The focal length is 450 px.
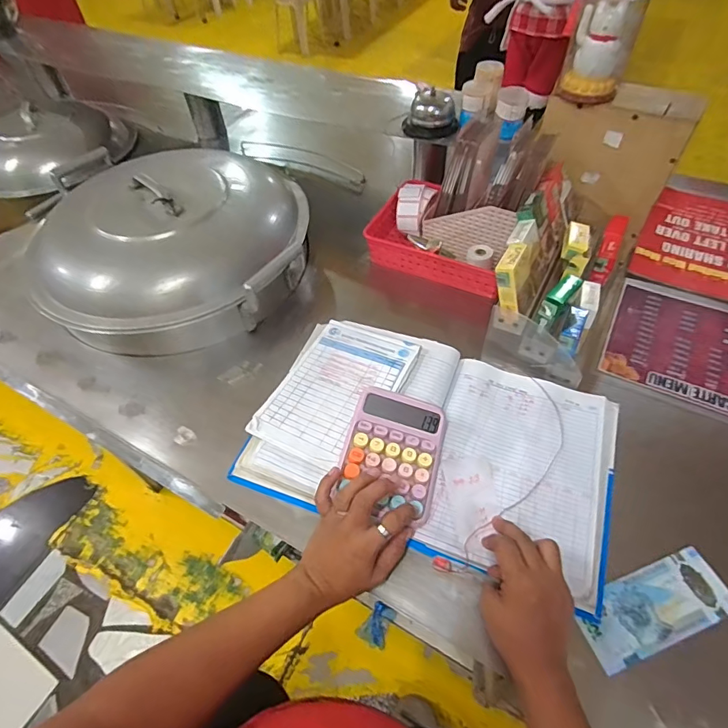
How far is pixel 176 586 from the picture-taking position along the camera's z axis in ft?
4.477

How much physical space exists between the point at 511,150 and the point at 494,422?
388 mm

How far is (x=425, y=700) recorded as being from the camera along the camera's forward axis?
1131mm

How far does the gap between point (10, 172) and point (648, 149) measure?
4.351 feet

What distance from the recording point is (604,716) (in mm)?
405

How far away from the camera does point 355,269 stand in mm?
809

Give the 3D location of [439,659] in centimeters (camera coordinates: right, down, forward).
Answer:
(19.6, 77.0, 116.8)

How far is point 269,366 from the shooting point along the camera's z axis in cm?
66.1

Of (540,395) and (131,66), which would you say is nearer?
(540,395)

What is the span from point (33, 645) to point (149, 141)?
149.1 centimetres

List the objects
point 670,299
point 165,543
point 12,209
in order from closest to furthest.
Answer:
point 670,299 < point 12,209 < point 165,543

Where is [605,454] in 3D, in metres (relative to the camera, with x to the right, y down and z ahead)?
(0.301, 0.112, 0.557)

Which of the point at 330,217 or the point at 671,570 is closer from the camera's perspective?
the point at 671,570

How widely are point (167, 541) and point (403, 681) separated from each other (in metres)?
0.871

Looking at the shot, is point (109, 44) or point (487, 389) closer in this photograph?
point (487, 389)

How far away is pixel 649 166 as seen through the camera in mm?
664

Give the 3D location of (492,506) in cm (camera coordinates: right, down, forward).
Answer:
(14.9, 16.5, 51.8)

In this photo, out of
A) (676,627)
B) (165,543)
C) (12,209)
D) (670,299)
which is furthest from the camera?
(165,543)

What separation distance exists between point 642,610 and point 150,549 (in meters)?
1.417

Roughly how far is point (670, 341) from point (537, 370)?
0.229m

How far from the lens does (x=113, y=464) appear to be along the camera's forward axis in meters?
1.621

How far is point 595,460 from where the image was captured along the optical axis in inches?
21.44

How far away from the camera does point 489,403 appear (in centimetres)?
60.1
